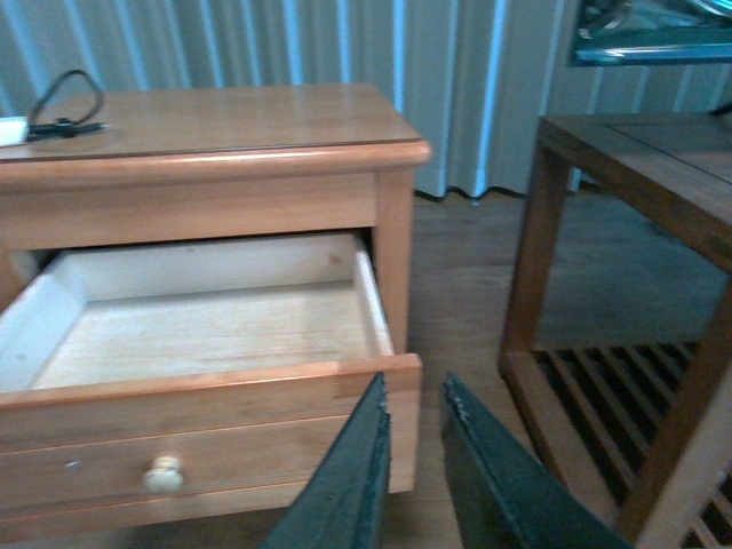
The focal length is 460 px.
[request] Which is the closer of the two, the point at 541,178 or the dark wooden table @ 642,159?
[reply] the dark wooden table @ 642,159
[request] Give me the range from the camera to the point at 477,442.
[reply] approx. 7.5 cm
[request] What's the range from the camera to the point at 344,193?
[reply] approx. 46.7 cm
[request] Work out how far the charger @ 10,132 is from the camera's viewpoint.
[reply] approx. 43.9 cm
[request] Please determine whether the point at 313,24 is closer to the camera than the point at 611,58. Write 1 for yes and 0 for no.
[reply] 0
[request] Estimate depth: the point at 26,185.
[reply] approx. 40.9 cm
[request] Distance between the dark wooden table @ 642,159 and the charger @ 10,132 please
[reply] approx. 63.4 cm
